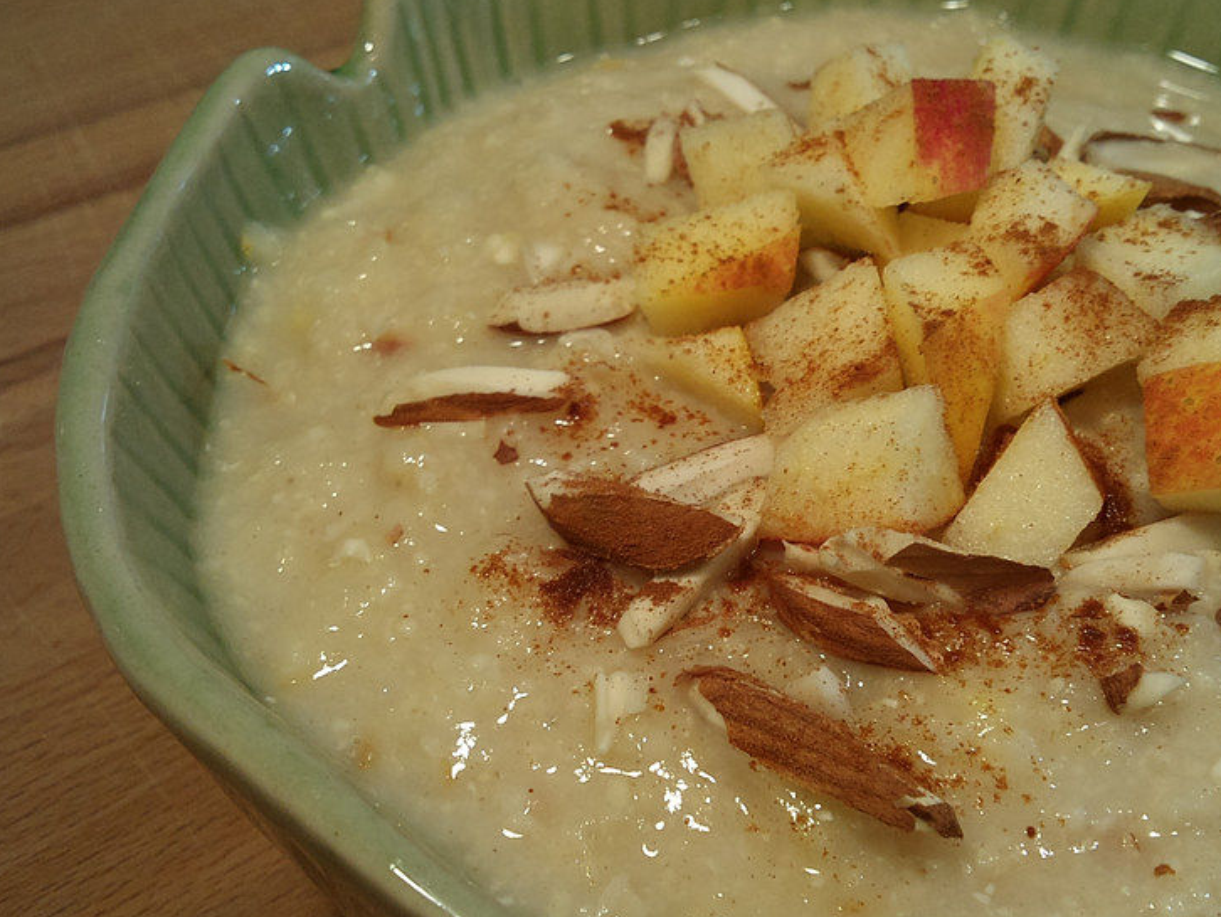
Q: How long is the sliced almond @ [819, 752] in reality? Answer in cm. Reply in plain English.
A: Somewhere around 2.2 cm.
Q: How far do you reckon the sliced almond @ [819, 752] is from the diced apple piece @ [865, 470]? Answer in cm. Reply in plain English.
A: About 2.2 cm.
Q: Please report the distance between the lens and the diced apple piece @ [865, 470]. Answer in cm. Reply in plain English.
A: 11.5 cm from the camera.
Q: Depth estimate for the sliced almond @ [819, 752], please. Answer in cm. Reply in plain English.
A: About 10.5 cm from the camera.
